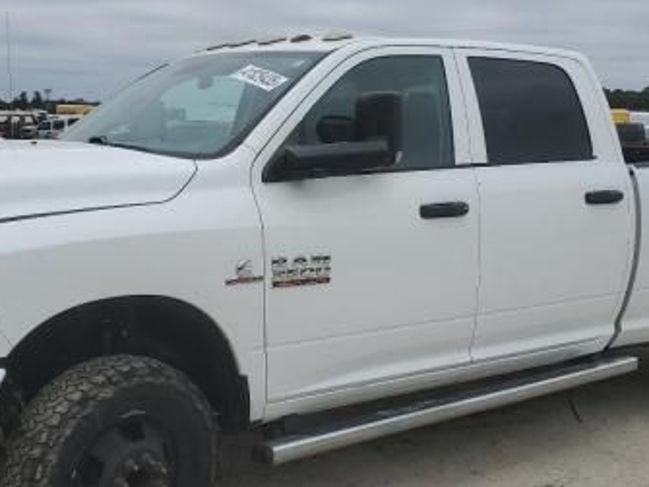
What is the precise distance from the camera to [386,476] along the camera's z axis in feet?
14.8

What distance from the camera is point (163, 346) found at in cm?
364

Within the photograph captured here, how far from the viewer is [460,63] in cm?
436

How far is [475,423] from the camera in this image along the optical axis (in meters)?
5.30

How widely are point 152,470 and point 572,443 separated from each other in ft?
8.20

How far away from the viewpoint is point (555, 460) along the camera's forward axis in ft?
15.6

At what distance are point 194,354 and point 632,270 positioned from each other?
7.58 ft

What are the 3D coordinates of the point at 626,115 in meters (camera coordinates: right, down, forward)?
(6.01, -2.53, 20.64)

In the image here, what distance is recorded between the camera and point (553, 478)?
14.9ft

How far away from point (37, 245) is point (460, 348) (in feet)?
6.29

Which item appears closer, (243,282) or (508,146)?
(243,282)

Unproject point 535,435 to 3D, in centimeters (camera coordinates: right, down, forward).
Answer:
(107, 97, 513)

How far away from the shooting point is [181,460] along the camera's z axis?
3.40 metres

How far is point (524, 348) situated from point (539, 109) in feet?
3.52

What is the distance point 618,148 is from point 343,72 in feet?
5.40

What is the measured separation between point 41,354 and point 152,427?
463 millimetres

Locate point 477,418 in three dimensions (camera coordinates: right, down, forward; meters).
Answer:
(0.81, 0.93, 5.40)

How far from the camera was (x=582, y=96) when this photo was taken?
16.0 ft

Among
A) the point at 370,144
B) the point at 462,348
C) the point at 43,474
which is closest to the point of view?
the point at 43,474

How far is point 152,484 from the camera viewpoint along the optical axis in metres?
3.33

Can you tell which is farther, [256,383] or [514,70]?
[514,70]

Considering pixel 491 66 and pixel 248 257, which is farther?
pixel 491 66

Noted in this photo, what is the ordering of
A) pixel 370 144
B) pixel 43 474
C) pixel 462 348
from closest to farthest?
pixel 43 474 < pixel 370 144 < pixel 462 348
